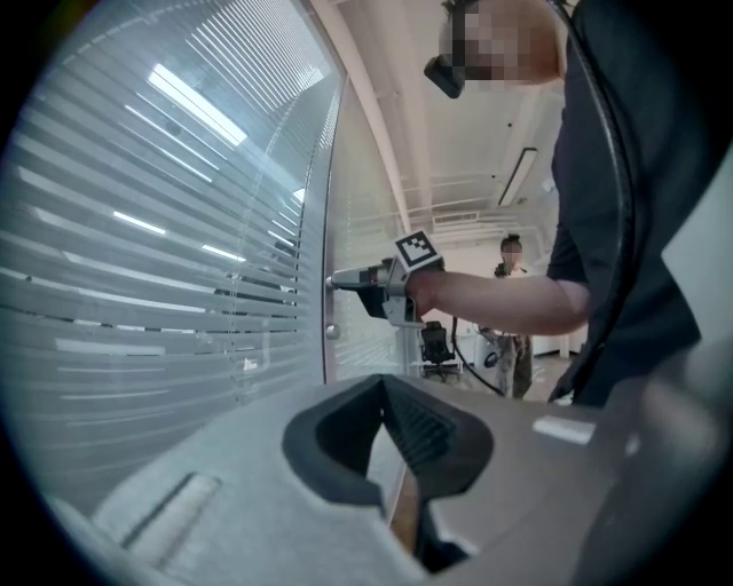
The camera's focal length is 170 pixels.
Seen from the camera, the spot at (362, 139) lies at a depth of 714 mm.
The metal post at (329, 207) lies at roughly 365 mm from the camera.
Out of the bare forearm at (491, 302) and the spot at (472, 239), the one further from the camera is the spot at (472, 239).
